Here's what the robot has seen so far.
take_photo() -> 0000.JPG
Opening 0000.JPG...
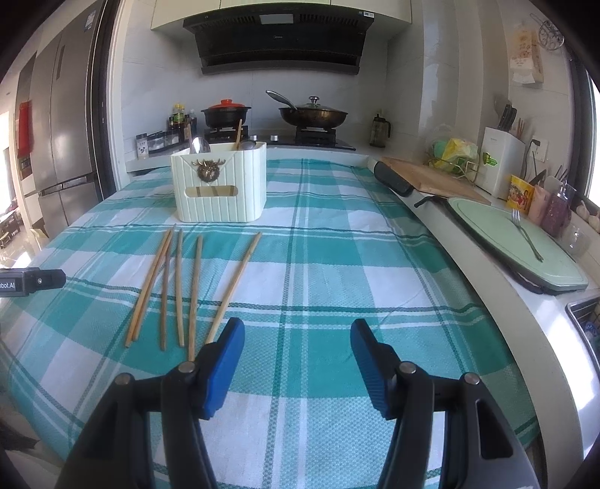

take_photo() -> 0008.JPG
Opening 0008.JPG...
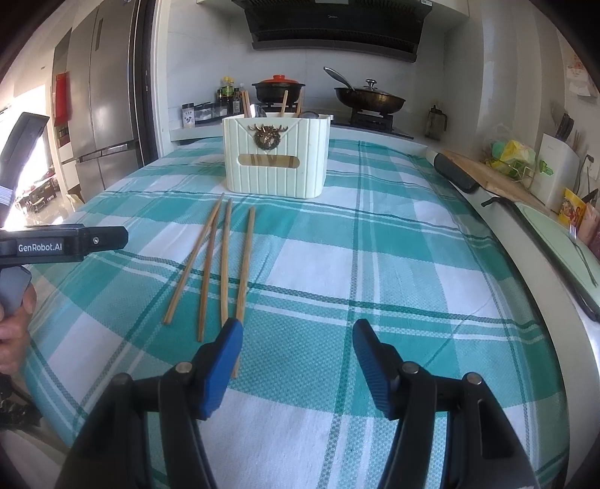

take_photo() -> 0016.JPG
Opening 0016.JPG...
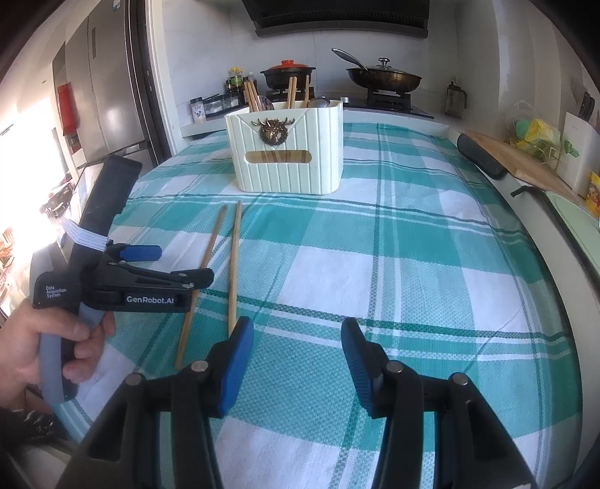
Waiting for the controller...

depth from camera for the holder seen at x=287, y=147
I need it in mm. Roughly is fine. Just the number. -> 277
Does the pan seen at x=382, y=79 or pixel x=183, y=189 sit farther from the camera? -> pan seen at x=382, y=79
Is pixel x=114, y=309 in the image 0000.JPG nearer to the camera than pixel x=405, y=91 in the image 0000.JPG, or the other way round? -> pixel x=114, y=309 in the image 0000.JPG
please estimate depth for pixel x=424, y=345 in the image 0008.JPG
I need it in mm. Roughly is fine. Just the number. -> 156
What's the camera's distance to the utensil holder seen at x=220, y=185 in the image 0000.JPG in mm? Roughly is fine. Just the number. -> 350
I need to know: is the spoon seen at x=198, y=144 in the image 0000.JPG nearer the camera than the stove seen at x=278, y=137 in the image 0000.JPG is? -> Yes.
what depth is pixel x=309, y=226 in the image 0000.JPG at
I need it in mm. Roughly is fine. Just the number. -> 381
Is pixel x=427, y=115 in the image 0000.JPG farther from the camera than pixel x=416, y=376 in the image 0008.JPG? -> Yes.
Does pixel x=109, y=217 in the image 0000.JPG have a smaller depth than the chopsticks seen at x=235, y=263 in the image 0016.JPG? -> No.
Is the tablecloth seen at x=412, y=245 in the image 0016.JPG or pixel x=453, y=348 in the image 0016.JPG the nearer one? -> pixel x=453, y=348 in the image 0016.JPG
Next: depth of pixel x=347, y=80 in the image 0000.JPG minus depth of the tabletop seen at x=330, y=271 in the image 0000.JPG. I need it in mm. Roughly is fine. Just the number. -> 728
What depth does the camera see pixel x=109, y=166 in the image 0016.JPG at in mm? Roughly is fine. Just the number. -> 99
